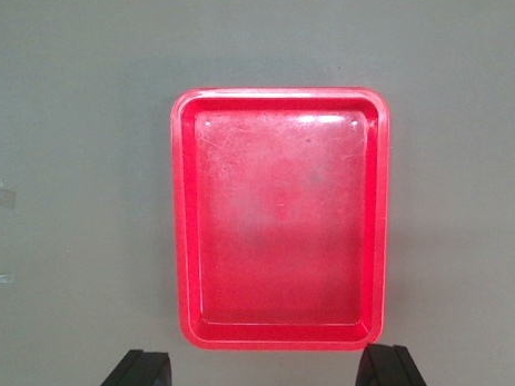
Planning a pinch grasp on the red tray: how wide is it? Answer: Something like 265 millimetres.
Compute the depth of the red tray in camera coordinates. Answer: Its depth is about 559 millimetres.
